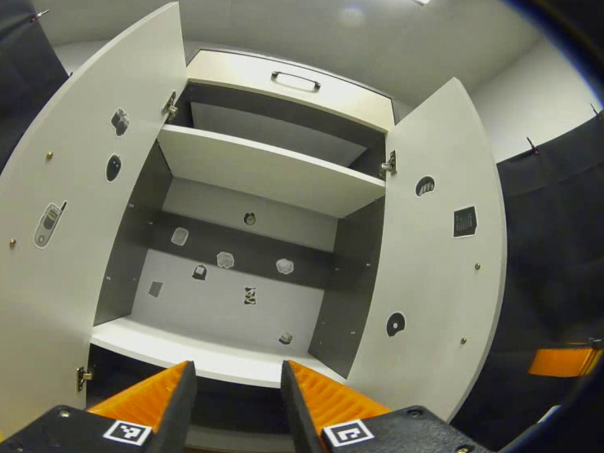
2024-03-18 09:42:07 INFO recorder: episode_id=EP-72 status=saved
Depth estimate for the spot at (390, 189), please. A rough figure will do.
472 mm

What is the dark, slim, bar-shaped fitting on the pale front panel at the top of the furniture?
A handle

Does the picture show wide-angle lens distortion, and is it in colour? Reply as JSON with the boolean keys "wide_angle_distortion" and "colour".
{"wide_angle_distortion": true, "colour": true}

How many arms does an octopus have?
An octopus has eight arms.

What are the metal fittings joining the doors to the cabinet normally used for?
Letting the doors swing open and shut

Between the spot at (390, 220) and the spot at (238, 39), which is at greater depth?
the spot at (238, 39)

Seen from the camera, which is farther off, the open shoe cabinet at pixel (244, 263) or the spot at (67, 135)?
the open shoe cabinet at pixel (244, 263)

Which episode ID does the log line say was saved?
The log line says the saved episode ID was EP-72.

